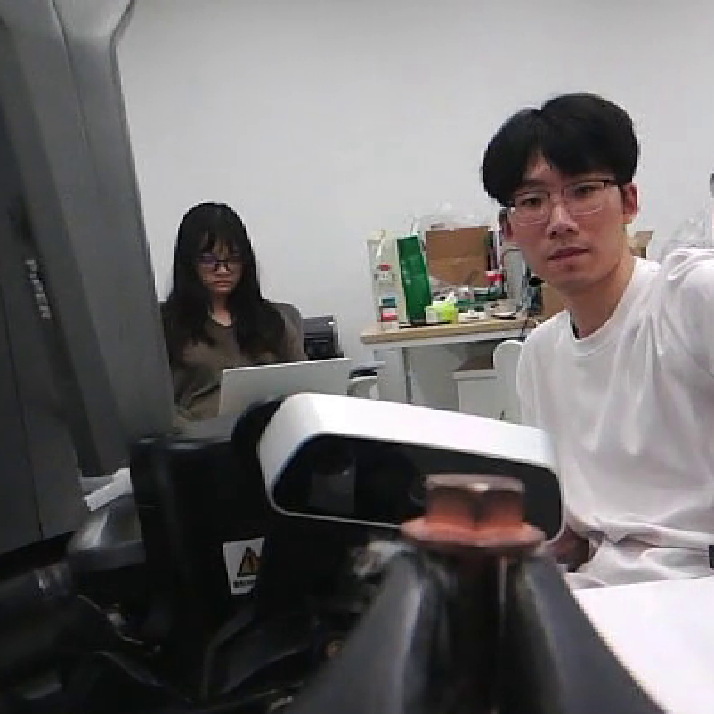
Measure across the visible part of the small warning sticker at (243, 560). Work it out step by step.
Physical size ≈ 1.5 cm
Endpoints: (243, 540), (243, 593)
Size in the image = 593 - 540 = 53 px
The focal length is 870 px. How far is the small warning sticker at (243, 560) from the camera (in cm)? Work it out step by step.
Depth = focal length × physical size / size in the image = 870 × 1.5 / 53 = 24.6 cm
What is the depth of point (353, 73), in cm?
360.1
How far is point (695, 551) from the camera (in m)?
0.789
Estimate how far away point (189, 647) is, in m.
0.247
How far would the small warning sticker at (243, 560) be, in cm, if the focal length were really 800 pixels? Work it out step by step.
Depth = focal length × physical size / size in the image = 800 × 1.5 / 53 = 22.6 cm
